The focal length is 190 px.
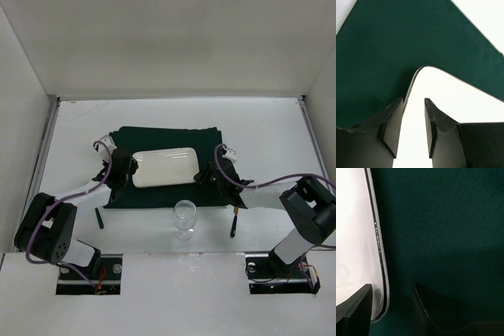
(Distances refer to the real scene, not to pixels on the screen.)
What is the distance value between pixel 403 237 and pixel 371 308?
6.0 cm

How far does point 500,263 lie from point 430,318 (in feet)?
0.21

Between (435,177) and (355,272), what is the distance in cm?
9.6

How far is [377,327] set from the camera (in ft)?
0.55

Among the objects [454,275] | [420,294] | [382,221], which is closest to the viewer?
[420,294]

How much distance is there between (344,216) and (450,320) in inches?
4.98

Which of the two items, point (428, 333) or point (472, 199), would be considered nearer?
point (428, 333)

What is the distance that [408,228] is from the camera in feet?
0.50

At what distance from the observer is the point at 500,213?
0.12m

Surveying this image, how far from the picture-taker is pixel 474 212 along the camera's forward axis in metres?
0.13

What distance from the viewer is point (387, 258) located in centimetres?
16.1

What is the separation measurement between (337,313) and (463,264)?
0.09m

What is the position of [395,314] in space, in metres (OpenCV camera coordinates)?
(-0.021, 0.052, 0.159)

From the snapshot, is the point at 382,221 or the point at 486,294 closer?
the point at 486,294

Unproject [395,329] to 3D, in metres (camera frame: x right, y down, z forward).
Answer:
(-0.021, 0.066, 0.160)

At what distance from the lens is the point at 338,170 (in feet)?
0.52

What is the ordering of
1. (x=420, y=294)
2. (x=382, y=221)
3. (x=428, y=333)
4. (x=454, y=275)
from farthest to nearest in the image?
1. (x=382, y=221)
2. (x=454, y=275)
3. (x=420, y=294)
4. (x=428, y=333)

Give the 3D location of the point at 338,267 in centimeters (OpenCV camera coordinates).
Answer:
(-7.4, 1.4, 16.8)

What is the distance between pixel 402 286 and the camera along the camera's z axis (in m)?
0.15

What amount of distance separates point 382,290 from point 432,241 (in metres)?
0.05

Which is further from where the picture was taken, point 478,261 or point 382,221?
point 382,221

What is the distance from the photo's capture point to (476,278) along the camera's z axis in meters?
0.13

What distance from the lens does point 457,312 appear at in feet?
0.45
